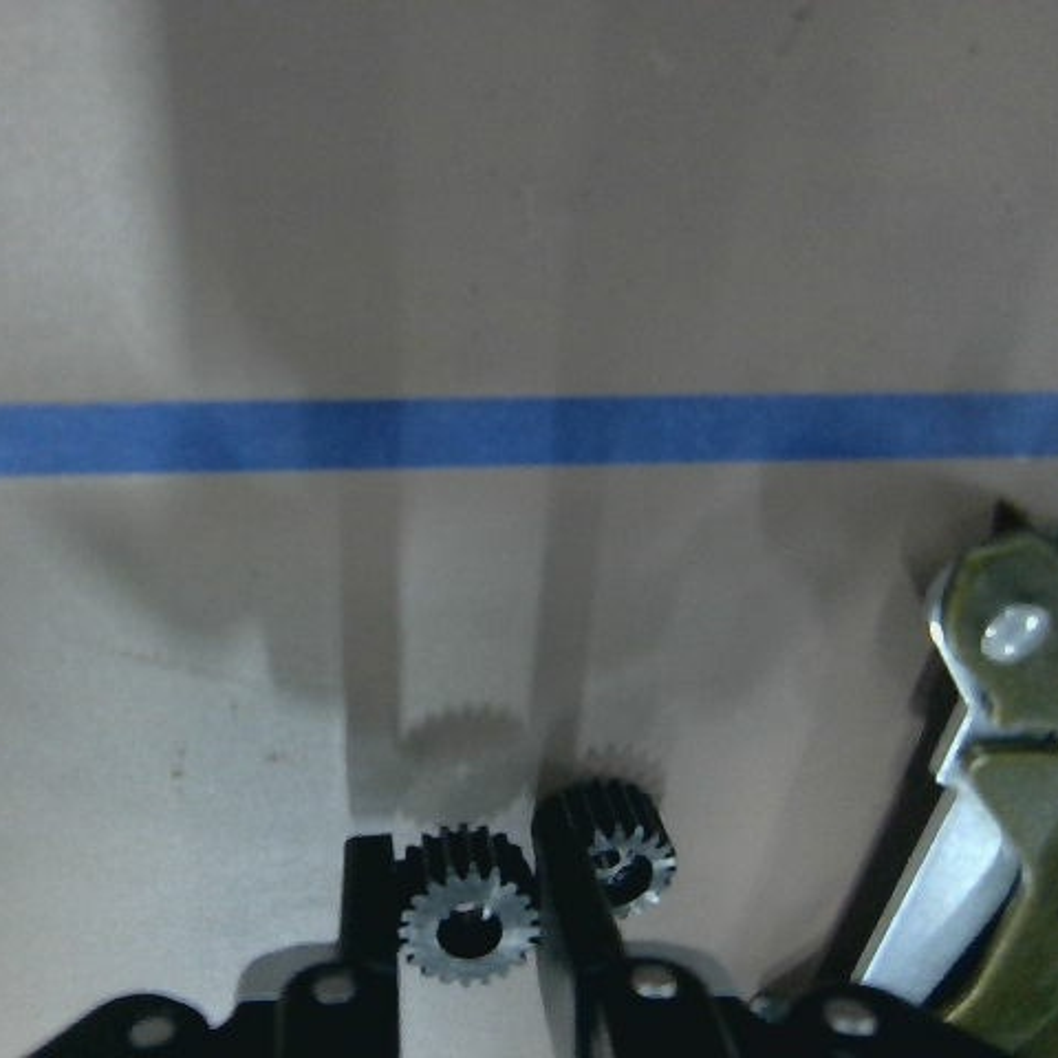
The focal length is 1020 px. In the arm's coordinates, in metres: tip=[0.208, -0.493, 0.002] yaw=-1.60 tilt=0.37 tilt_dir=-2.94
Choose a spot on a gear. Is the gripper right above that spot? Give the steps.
Gear: at (470, 924)
Where the gripper would land: (464, 899)
Error right in the image ≈ 0.000 m
Error up in the image ≈ -0.001 m
Image right, in the arm's axes = (cos(yaw), sin(yaw)) = (cos(-1.60), sin(-1.60)) = (-0.029, -1.000)
Image up, in the arm's axes = (-sin(yaw), cos(yaw)) = (1.000, -0.029)
Move = error right × image right + error up × image up = 0.000 × (-0.029, -1.000) + (-0.001) × (1.000, -0.029) = (-0.001, 0.000) m
Target = tip + move = (0.208, -0.493) + (-0.001, 0.000) = (0.207, -0.493) m
Distance to move = √((-0.001)² + 0.000²) = 0.001 m
Lined up (within 0.02 m)? 0.001 < 0.02, so yes
